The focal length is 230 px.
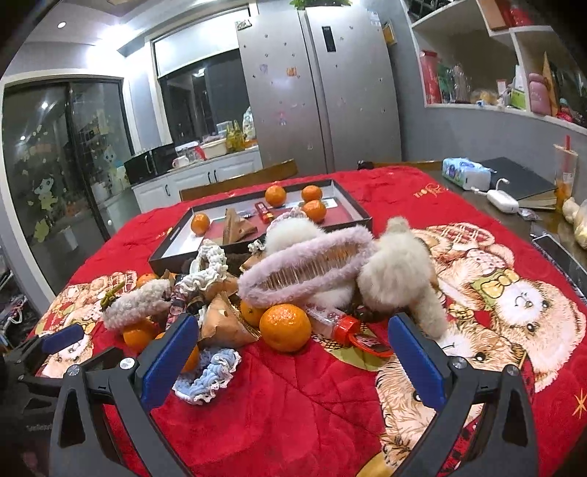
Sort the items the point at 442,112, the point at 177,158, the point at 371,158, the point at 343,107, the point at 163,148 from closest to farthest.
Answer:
the point at 442,112, the point at 343,107, the point at 371,158, the point at 163,148, the point at 177,158

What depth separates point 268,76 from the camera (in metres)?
1.03

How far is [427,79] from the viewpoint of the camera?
766 millimetres

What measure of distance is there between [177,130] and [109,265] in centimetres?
214.9

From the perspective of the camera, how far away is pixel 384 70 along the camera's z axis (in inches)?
38.18

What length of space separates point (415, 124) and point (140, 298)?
4.789ft

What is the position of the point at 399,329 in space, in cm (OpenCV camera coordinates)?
(5.1, 3.8, 9.4)

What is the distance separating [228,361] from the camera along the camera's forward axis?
0.494ft

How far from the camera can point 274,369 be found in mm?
163

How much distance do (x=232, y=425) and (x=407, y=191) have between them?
493 mm

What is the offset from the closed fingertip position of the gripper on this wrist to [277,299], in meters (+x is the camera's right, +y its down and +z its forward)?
(-0.013, 0.004, 0.051)

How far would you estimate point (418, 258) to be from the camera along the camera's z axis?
14.8cm

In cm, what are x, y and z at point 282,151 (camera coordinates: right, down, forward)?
(-6.1, -59.1, 127.8)

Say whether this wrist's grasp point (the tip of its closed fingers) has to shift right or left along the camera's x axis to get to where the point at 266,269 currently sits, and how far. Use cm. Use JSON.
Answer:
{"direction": "left", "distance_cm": 2.3}

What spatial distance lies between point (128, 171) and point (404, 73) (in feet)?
7.86

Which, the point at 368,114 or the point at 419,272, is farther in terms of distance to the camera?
the point at 368,114

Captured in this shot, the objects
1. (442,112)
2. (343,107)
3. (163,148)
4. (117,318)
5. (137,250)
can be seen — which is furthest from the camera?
(163,148)

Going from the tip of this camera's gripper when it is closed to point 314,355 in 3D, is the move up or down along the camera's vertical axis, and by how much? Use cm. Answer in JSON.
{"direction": "down", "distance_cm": 4.9}

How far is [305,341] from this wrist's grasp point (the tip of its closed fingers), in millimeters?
53

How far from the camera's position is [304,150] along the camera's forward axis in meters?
1.27

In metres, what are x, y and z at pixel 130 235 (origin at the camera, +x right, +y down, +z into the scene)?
(-0.453, -0.037, 0.512)

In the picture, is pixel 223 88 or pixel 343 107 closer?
pixel 343 107

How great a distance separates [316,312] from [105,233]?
209.6 cm

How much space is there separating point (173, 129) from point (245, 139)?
0.94 meters

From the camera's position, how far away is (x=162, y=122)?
1.78 m

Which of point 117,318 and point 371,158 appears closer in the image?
point 117,318

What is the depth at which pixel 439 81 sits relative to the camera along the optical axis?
704mm
